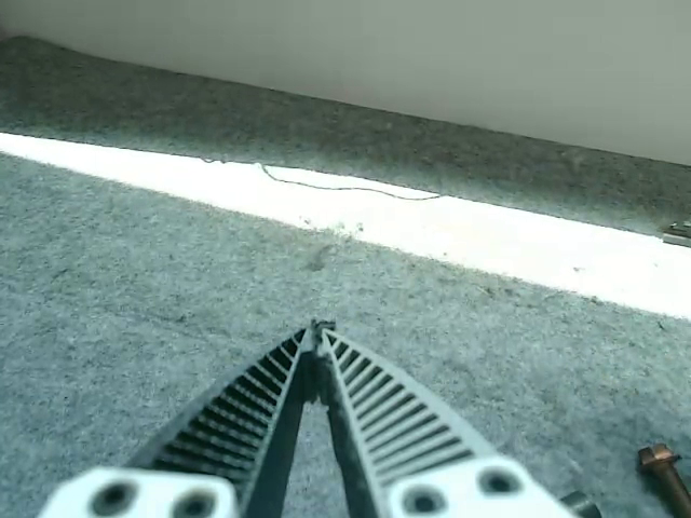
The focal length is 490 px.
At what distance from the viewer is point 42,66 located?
19.47 inches

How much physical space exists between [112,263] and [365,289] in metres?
0.17

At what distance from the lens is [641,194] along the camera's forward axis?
42.4cm

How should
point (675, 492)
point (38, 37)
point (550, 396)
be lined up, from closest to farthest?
point (675, 492), point (550, 396), point (38, 37)

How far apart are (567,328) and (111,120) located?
409 millimetres

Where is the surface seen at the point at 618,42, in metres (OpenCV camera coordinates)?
(0.227, -0.180, 0.406)

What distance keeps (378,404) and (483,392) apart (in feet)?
0.64

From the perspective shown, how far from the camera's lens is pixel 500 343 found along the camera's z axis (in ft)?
0.99

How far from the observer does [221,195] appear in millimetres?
378

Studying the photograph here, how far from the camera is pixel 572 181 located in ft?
1.41

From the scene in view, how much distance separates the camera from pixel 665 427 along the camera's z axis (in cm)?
27.0

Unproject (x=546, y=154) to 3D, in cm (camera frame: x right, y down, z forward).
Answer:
(18.9, -9.7, 45.7)

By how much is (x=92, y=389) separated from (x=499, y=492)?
9.65 inches

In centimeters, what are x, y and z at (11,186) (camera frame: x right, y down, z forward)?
(-25.0, -5.4, 36.5)

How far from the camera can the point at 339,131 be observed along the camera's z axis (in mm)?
455

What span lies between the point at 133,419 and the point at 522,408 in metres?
0.21

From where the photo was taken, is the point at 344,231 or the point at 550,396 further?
the point at 344,231

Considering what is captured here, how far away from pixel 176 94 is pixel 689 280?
468mm

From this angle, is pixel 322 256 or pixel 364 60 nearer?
pixel 322 256

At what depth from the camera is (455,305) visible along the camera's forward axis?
1.046 feet

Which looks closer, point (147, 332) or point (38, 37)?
point (147, 332)

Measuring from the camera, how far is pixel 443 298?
0.32 meters

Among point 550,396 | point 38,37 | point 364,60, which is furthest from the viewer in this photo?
point 38,37
